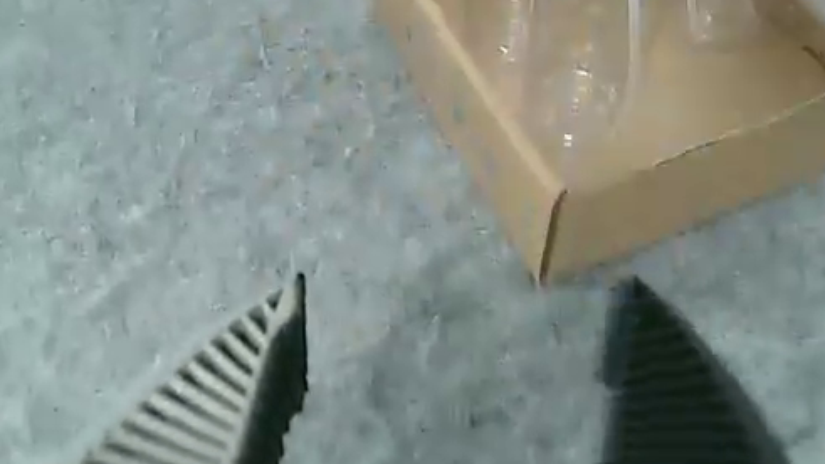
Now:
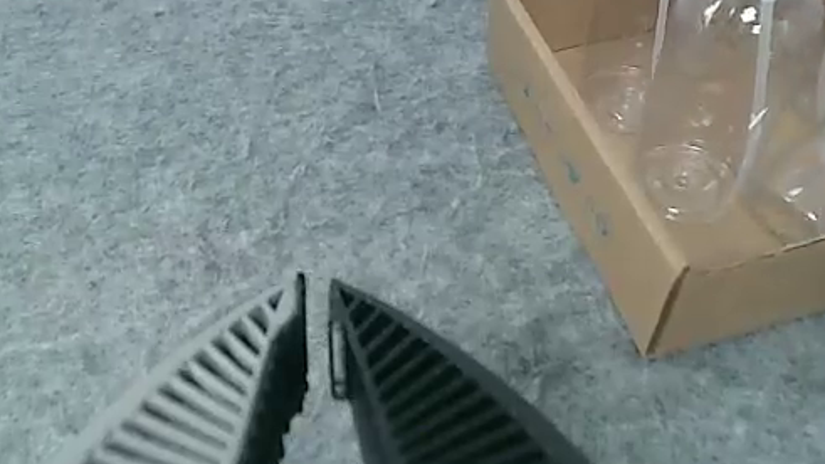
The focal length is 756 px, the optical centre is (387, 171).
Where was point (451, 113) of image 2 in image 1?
[339, 62]
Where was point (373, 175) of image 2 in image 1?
[265, 134]
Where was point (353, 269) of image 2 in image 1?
[251, 232]
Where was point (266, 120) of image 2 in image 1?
[151, 87]
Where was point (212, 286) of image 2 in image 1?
[107, 265]
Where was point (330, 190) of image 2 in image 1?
[222, 154]
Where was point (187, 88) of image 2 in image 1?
[65, 61]
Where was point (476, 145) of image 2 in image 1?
[366, 93]
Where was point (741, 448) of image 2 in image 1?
hidden
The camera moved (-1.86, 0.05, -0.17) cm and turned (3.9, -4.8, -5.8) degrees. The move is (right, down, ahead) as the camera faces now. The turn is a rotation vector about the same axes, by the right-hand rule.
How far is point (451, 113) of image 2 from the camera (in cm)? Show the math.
In image 1: (339, 62)
Lens distortion: small
Corrected for the turn = (339, 62) rotated by (-3.9, 4.8, 5.8) degrees = (411, 113)
Shift in x = 411 − 451 = -40 px
Pixels from centre = 411 − 387 = 24 px
Depth = (focal length × move right − pixels from centre × move ahead) ÷ shift = (756 × (-1.86) − 24 × (-0.17)) ÷ (-40) = (-1406.16 − (-4.08)) ÷ (-40) = -1402.08 ÷ (-40) = 35.1 cm
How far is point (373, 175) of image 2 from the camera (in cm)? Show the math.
In image 1: (265, 134)
Lens distortion: small
Corrected for the turn = (265, 134) rotated by (-3.9, 4.8, 5.8) degrees = (331, 177)
Shift in x = 331 − 373 = -42 px
Pixels from centre = 331 − 387 = -56 px
Depth = (focal length × move right − pixels from centre × move ahead) ÷ shift = (756 × (-1.86) − (-56) × (-0.17)) ÷ (-42) = (-1406.16 − 9.52) ÷ (-42) = -1415.68 ÷ (-42) = 33.7 cm
